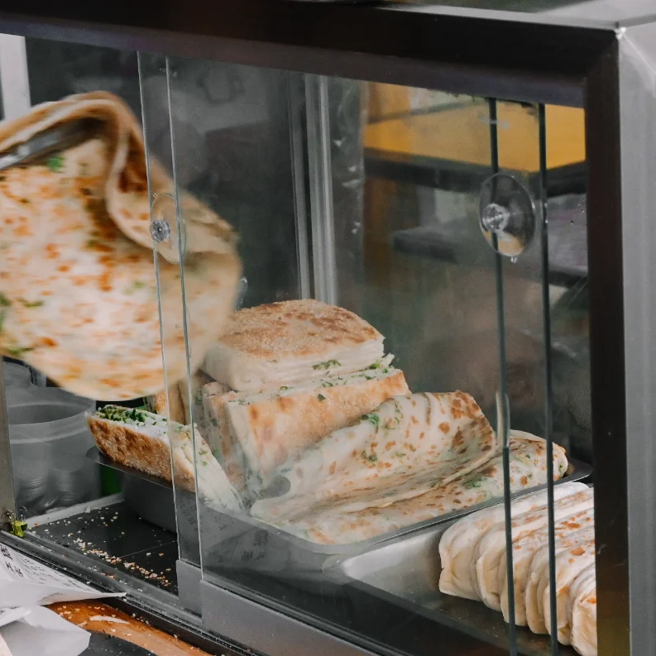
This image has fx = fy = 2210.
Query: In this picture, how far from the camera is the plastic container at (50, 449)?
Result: 69.2 in
